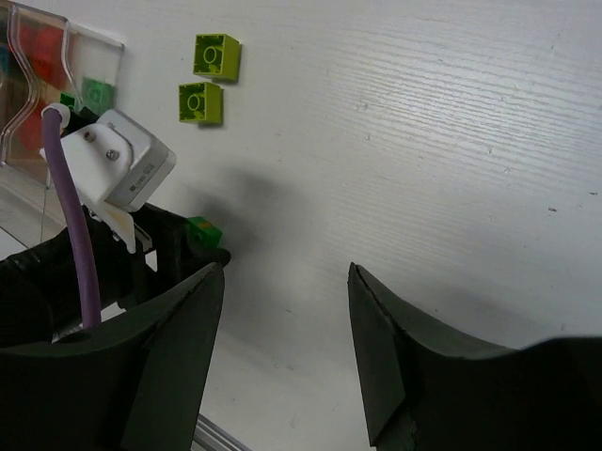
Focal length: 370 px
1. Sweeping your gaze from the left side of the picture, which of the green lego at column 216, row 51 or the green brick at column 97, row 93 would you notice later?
the green lego
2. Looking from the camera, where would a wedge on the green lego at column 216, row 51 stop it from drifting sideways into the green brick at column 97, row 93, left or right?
left
